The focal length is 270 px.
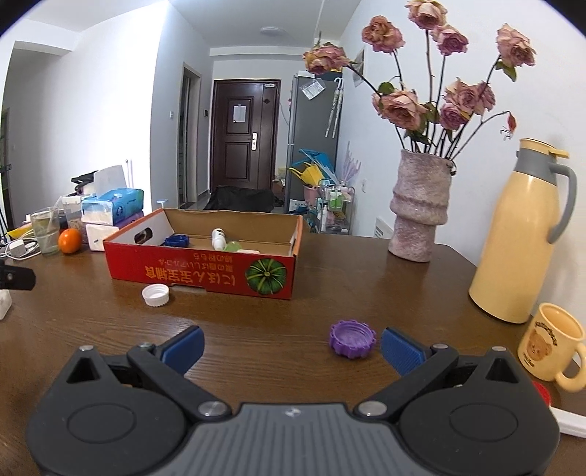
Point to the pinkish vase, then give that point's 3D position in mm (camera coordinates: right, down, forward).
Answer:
(421,211), at (263, -111, 515)

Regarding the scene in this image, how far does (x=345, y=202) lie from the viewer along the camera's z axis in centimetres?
201.0

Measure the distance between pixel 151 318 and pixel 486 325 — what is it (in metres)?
0.506

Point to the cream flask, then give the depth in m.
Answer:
(524,234), 0.313 m

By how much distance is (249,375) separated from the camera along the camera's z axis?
26.2 centimetres

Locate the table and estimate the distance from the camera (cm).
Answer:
(293, 304), 39.1 cm

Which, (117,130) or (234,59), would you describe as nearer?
(117,130)

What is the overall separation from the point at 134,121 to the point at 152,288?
276.1 centimetres

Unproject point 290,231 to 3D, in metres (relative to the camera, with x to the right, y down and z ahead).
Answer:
(-0.009, -0.071, 0.585)

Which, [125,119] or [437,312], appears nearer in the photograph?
[437,312]

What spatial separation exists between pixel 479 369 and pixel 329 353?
24.7 centimetres

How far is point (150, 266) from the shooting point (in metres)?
0.386

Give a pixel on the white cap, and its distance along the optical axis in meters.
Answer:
(156, 295), 0.350 meters

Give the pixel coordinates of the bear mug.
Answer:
(549, 344)

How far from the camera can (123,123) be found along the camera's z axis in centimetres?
216.5

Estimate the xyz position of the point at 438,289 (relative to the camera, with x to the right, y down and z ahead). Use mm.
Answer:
(272, 47, 463)

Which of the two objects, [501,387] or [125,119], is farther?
[125,119]

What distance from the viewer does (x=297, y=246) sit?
1.322 feet

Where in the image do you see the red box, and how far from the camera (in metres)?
(200, 273), 0.387 metres

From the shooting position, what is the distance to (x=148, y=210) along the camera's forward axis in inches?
103.05

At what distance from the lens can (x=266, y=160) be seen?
14.749ft

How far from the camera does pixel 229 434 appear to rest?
0.153ft

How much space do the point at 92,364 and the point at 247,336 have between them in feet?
0.852
